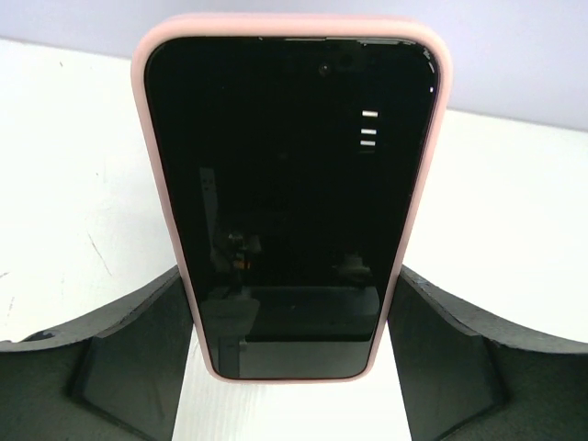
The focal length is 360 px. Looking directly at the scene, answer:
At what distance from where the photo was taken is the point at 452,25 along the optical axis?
246 millimetres

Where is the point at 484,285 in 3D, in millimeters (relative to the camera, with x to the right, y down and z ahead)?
(160, 50, 305)

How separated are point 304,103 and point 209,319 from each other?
0.284 ft

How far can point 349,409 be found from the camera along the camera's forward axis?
28.1cm

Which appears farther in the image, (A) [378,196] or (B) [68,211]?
(B) [68,211]

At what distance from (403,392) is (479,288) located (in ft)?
0.718

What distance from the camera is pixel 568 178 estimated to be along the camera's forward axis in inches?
12.92

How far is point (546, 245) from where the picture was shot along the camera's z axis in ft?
1.030

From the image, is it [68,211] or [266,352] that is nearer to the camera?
[266,352]

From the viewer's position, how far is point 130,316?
88 millimetres

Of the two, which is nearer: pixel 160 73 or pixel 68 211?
pixel 160 73

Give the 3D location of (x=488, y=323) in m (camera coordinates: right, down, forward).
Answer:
(0.044, 0.022, 0.082)

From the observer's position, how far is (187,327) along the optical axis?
128 millimetres

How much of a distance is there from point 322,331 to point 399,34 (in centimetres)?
10.3

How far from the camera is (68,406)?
0.208 feet

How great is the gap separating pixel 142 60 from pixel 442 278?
28.6 cm

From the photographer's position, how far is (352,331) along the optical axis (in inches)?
5.49

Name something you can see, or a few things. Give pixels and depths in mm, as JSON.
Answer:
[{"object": "pink case", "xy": [289, 197], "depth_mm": 103}]
